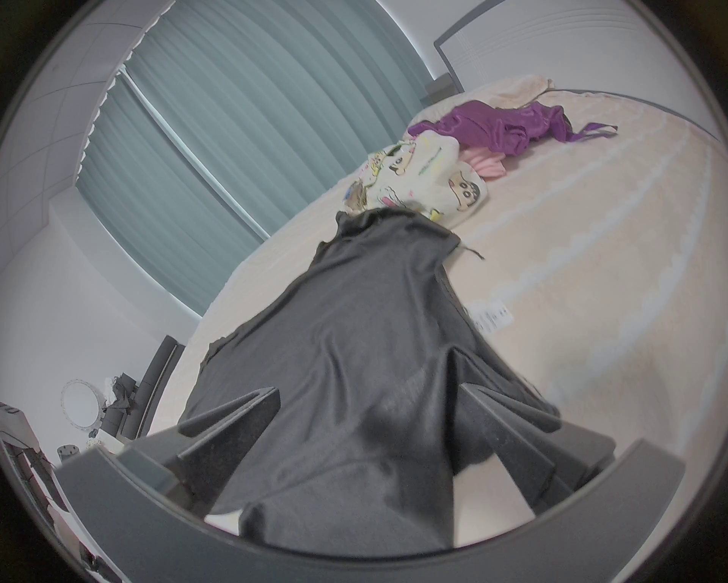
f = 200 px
<question>What's the z-distance of the spot at column 335, row 117 from the camera? Report lengths in centimetres. No need to be exact.</question>
<answer>approx. 108 cm</answer>
<question>please estimate depth for the spot at column 524, row 157
Report lengths in centimetres. No need to be exact.</question>
<answer>approx. 22 cm</answer>
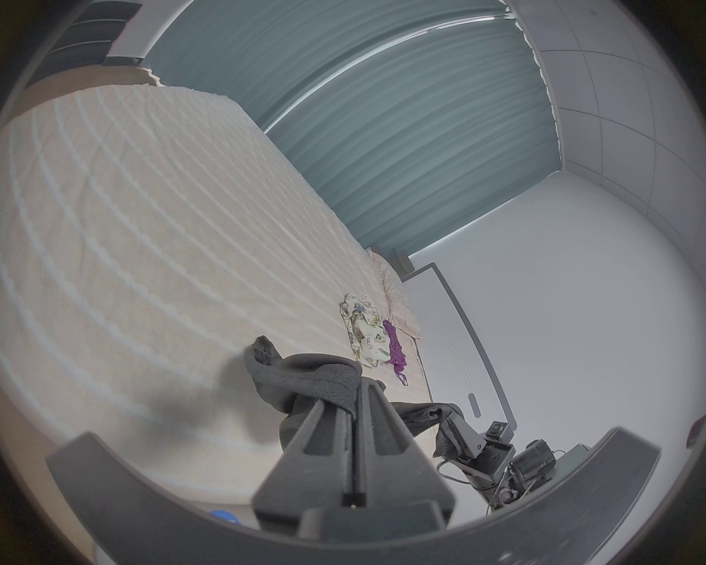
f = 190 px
<question>What's the z-distance of the spot at column 426, row 399 from the camera? Report lengths in centimetres. No need to be exact.</question>
<answer>approx. 103 cm</answer>
<question>please estimate depth for the spot at column 326, row 191
Report lengths in centimetres. No need to be exact.</question>
<answer>approx. 154 cm</answer>
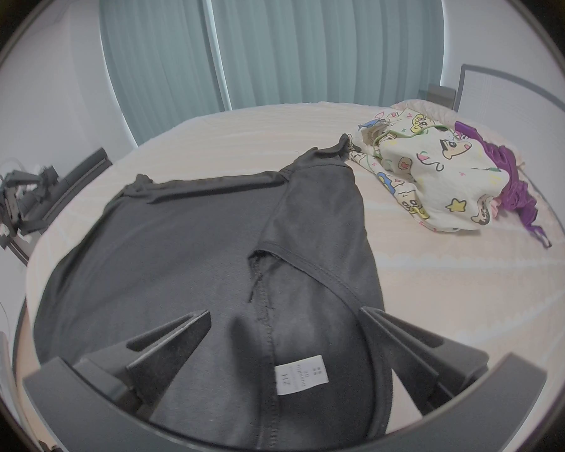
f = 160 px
<question>What's the z-distance of the spot at column 206, row 151 from the camera? Report lengths in centimetres. No need to be exact.</question>
<answer>approx. 38 cm</answer>
<question>please estimate depth for the spot at column 211, row 95
Report lengths in centimetres. No need to be exact.</question>
<answer>approx. 117 cm</answer>
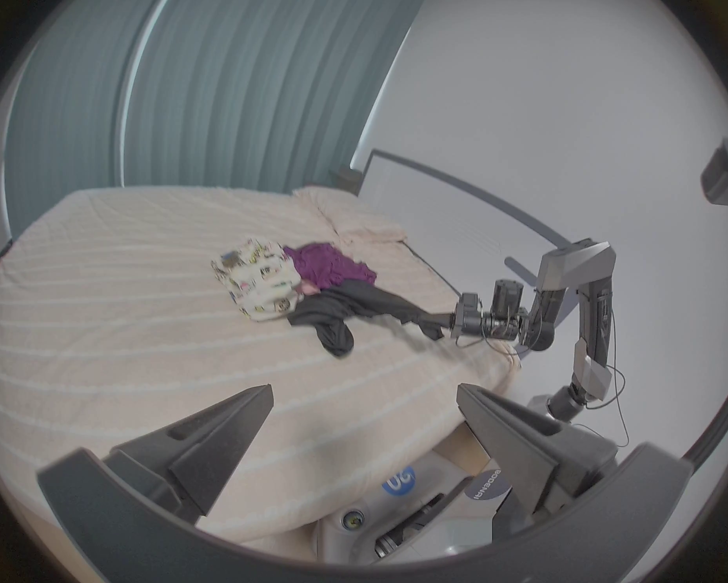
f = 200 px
<question>What's the z-distance of the spot at column 466, row 363 from the camera? Report lengths in centimetres. No need to be exact.</question>
<answer>approx. 56 cm</answer>
<question>please estimate depth for the spot at column 527, row 358
Report lengths in centimetres. No need to be exact.</question>
<answer>approx. 62 cm</answer>
